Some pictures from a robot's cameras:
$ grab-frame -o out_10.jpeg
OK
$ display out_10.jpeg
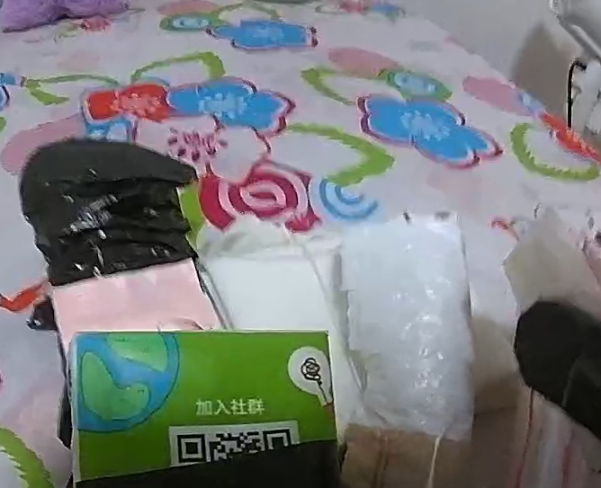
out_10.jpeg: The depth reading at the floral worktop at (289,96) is three hundred eighteen millimetres.
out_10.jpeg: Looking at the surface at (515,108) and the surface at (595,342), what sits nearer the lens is the surface at (595,342).
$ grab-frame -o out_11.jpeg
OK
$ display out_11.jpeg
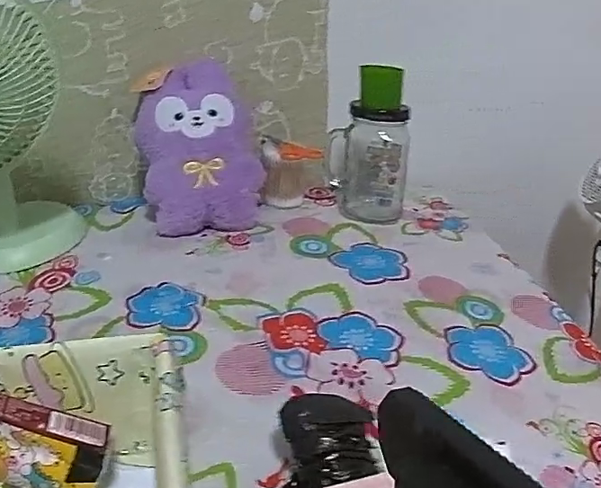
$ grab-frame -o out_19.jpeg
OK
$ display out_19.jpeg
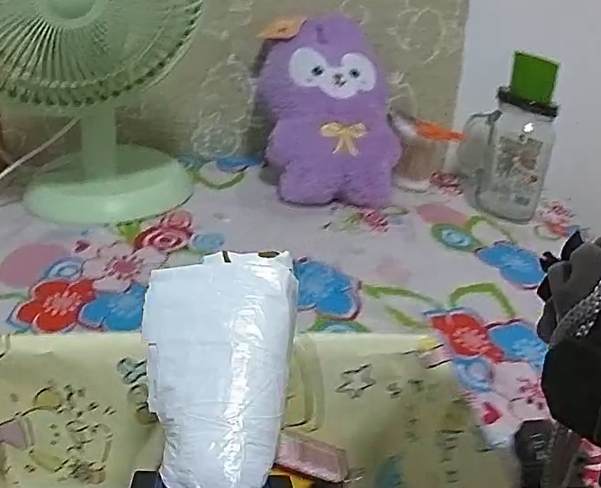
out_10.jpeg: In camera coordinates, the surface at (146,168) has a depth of one hundred seventy-five millimetres.
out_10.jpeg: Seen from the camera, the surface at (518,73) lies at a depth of eight hundred four millimetres.
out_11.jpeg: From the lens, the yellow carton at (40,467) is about two hundred fifty-three millimetres away.
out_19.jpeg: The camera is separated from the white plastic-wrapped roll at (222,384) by one hundred seventeen millimetres.
